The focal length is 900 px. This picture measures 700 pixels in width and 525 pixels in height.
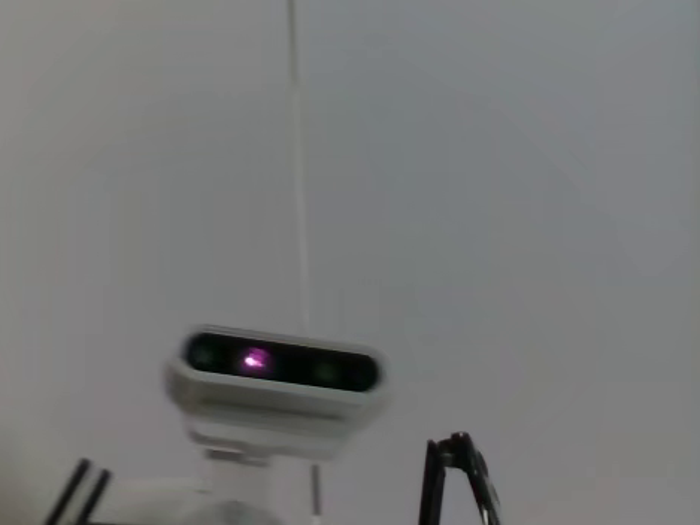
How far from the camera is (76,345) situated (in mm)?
763

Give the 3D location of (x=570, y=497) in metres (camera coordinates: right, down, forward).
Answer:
(0.196, 0.209, 0.814)

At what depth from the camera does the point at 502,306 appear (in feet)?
2.650

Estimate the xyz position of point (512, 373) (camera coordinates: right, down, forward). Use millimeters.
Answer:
(144, 99, 809)

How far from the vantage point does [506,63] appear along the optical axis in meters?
0.806

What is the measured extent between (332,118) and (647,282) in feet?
1.029

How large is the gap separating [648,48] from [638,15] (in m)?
0.030

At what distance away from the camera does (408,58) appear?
0.799 metres

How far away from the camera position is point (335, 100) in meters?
0.793

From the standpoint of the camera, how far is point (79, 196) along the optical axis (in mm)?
767

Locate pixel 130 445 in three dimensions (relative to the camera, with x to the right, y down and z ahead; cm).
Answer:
(-18.6, 15.5, 76.2)

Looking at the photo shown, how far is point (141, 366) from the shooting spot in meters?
0.769

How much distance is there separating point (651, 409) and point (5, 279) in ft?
1.876

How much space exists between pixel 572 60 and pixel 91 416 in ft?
1.703

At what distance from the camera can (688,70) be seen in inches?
32.01

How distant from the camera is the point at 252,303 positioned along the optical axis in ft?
2.569

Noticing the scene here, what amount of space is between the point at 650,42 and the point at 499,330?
0.286 metres

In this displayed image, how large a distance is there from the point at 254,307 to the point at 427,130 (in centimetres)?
21.9
